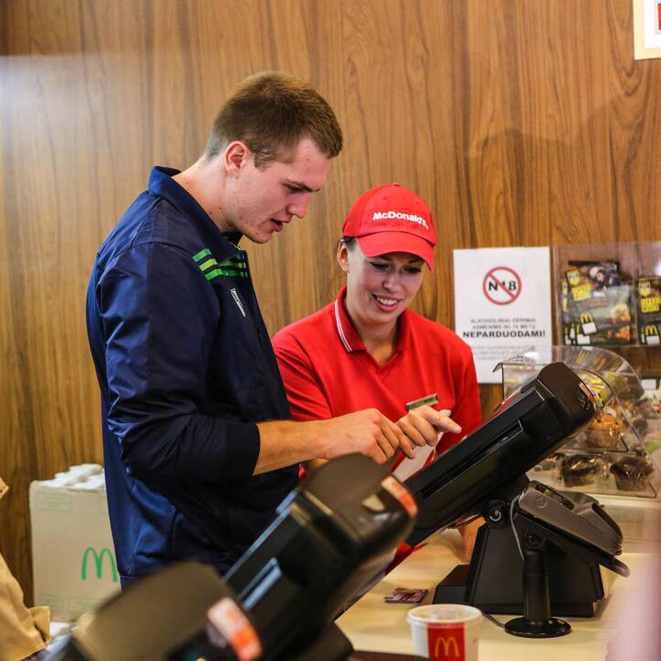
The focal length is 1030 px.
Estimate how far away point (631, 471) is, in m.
2.338
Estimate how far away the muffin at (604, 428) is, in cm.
238.9
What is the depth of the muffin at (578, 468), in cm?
239.6
